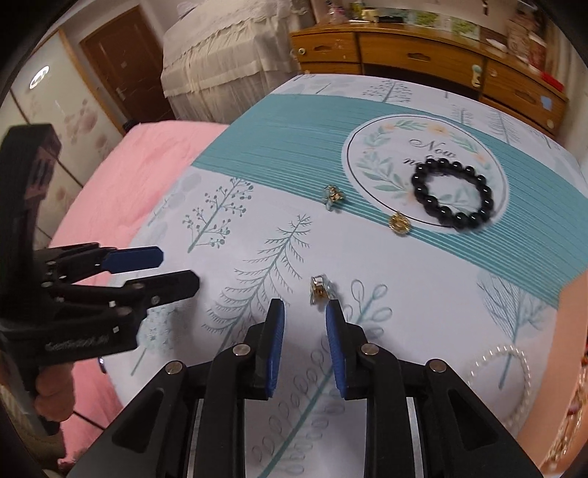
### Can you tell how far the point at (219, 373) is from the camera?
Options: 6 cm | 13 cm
6 cm

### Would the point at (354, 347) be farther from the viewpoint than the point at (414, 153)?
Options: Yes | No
No

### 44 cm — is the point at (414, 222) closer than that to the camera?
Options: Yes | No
Yes

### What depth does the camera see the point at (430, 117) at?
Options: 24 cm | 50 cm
24 cm

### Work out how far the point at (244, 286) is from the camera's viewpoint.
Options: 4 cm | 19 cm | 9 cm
19 cm

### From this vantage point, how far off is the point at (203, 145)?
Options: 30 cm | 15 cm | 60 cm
60 cm

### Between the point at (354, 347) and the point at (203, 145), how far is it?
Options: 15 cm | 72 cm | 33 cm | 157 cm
72 cm

